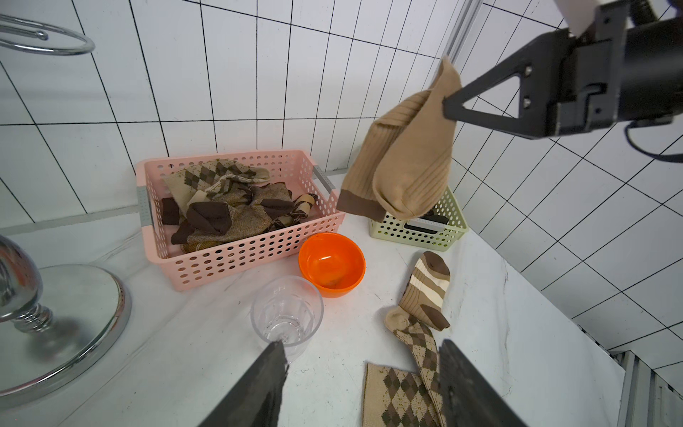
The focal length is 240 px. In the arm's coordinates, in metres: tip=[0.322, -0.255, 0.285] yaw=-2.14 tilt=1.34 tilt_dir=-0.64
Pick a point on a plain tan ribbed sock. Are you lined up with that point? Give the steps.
Plain tan ribbed sock: at (403, 166)
Spot straight below the gripper: below the picture
Offset right in the picture ≈ 0.056 m
Offset up in the picture ≈ 0.177 m
Picture right, in the arm's axes = (cos(yaw), sin(yaw)) = (cos(-2.14), sin(-2.14)) = (-0.539, -0.842)
Picture up, in the arm's axes = (-sin(yaw), cos(yaw)) = (0.842, -0.539)
Move = offset right × picture right + offset up × picture up = 0.056 × (-0.539, -0.842) + 0.177 × (0.842, -0.539) = (0.119, -0.143) m
Goal = tip + move = (0.322, -0.255) + (0.119, -0.143) = (0.441, -0.398) m
Length of the move = √(0.119² + (-0.143)²) = 0.186 m
Lined up (within 0.02 m)? 0.186 ≥ 0.02, so no
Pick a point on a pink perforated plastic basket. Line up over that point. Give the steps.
Pink perforated plastic basket: at (237, 254)
Spot straight below the gripper: below the picture
Offset right in the picture ≈ -0.115 m
Offset up in the picture ≈ 0.193 m
Picture right, in the arm's axes = (cos(yaw), sin(yaw)) = (cos(-2.14), sin(-2.14)) = (-0.539, -0.842)
Picture up, in the arm's axes = (-sin(yaw), cos(yaw)) = (0.842, -0.539)
Move = offset right × picture right + offset up × picture up = -0.115 × (-0.539, -0.842) + 0.193 × (0.842, -0.539) = (0.224, -0.007) m
Goal = tip + move = (0.322, -0.255) + (0.224, -0.007) = (0.546, -0.262) m
Length of the move = √(0.224² + (-0.007)²) = 0.224 m
Lined up before moving (within 0.02 m)? 0.224 ≥ 0.02, so no
